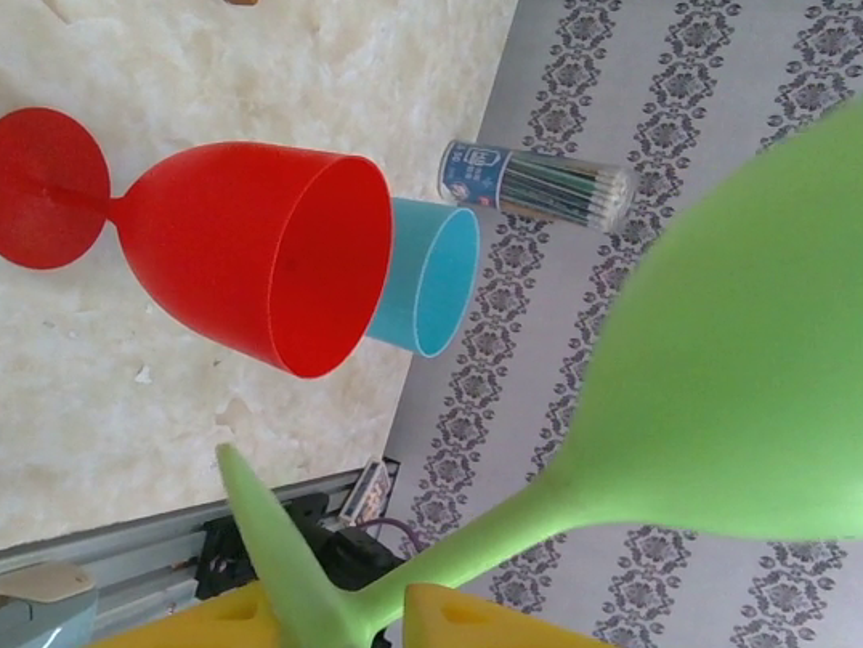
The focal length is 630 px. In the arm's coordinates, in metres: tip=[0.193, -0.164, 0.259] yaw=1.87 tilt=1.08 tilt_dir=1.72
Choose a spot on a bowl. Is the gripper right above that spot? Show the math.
Bowl: at (743, 392)
Going straight down, the gripper lands: left of the picture
Offset right in the picture ≈ 0.051 m
Offset up in the picture ≈ 0.023 m
Picture right, in the arm's axes = (cos(yaw), sin(yaw)) = (cos(1.87), sin(1.87)) = (-0.295, 0.956)
Picture up, in the arm's axes = (-sin(yaw), cos(yaw)) = (-0.956, -0.295)
Move = offset right × picture right + offset up × picture up = 0.051 × (-0.295, 0.956) + 0.023 × (-0.956, -0.295) = (-0.037, 0.042) m
New position = tip + move = (0.193, -0.164) + (-0.037, 0.042) = (0.156, -0.122) m
Length of the move = √((-0.037)² + 0.042²) = 0.056 m
Lined up (within 0.02 m)? 0.056 ≥ 0.02, so no
